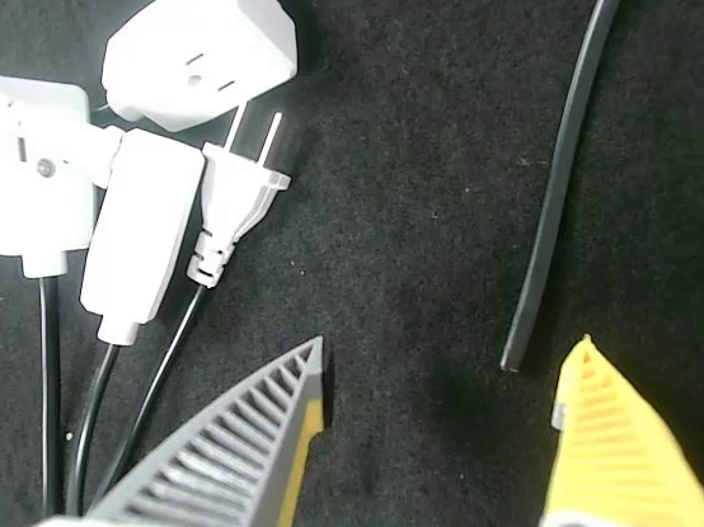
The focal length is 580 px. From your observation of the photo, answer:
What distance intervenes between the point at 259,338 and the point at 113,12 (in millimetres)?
131

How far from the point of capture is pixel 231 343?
17.0 centimetres

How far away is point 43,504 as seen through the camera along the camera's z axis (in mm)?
189

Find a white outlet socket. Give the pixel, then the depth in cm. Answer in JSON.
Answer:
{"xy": [202, 47], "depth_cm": 15.4}

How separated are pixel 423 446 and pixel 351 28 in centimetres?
11.8

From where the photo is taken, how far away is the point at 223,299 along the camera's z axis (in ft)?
0.568

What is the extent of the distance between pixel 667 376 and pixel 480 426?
4.2cm

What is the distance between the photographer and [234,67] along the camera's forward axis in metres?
0.159

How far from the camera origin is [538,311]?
0.137 metres

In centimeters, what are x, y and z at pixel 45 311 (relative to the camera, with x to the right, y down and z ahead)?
(-10.2, 1.6, 19.4)

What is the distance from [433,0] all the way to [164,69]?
7.6cm

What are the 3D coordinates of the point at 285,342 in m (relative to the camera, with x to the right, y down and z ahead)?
(-0.019, 0.022, 0.163)

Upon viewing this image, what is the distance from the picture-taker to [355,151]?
16.2cm

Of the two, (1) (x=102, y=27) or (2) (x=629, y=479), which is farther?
(1) (x=102, y=27)

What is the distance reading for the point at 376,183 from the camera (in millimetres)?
158

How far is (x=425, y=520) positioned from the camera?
141 mm

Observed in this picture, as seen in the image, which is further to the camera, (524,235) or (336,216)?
(336,216)

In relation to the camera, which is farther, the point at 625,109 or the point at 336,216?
the point at 336,216

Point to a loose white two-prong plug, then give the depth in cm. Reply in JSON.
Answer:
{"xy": [234, 196], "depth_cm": 16.2}
